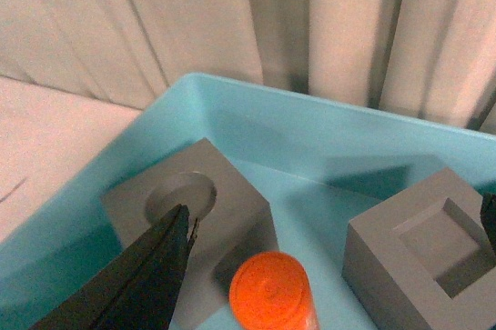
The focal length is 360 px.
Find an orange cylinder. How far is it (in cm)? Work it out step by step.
Location: (270, 295)
Edge pixels: (228, 295), (311, 295)
Size in the image = 311 − 228 = 83 px
Real size ≈ 4.8 cm
Distance from the camera = focal length × real size ÷ size in the image = 360 × 4.8 ÷ 83 = 20.8 cm
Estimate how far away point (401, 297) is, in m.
0.21
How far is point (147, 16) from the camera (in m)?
0.33
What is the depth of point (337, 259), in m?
0.31
